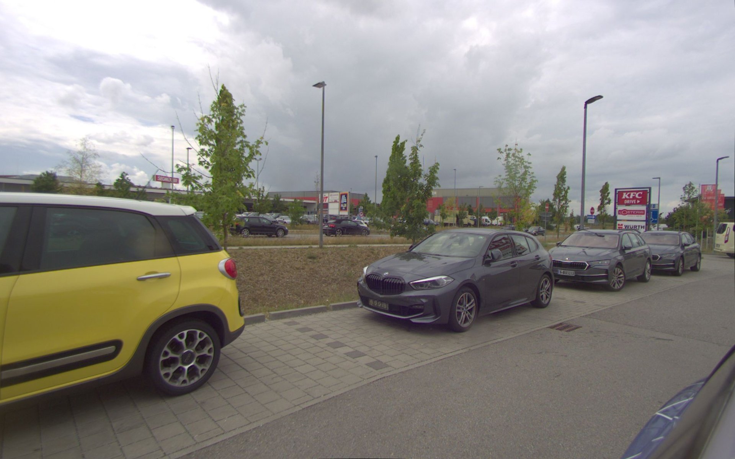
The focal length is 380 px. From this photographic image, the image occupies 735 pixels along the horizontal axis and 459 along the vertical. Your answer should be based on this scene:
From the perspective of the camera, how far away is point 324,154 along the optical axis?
16.9 metres

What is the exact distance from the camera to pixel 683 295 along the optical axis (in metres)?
8.56

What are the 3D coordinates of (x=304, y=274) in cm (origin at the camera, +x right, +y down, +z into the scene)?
(-218, 178, 1410)

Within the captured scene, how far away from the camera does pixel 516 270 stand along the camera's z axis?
6.26 m

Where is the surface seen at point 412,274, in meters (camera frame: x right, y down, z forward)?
(0.69, 0.65, 5.28)

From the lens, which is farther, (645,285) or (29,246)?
(645,285)

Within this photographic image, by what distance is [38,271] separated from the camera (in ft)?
8.46

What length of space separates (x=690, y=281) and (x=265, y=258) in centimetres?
1343

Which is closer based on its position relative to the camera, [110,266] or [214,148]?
[110,266]

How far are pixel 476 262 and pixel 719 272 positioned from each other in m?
13.4

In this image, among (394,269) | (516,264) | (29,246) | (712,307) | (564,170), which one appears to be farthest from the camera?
(564,170)

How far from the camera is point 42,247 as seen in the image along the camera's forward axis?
261 cm

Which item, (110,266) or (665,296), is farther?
(665,296)

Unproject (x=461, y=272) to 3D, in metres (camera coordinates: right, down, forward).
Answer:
(1.41, 0.65, 5.39)

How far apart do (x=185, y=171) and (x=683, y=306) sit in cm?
1034

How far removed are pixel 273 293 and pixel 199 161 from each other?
4.99 m

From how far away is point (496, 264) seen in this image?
591 centimetres

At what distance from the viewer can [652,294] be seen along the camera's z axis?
847 cm

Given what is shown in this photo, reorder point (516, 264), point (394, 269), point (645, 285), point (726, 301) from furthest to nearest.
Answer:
point (645, 285) → point (726, 301) → point (516, 264) → point (394, 269)

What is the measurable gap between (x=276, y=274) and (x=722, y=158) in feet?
94.0

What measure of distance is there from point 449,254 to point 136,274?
4.45 m

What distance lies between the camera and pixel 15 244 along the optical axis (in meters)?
2.51

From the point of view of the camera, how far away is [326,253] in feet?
52.9
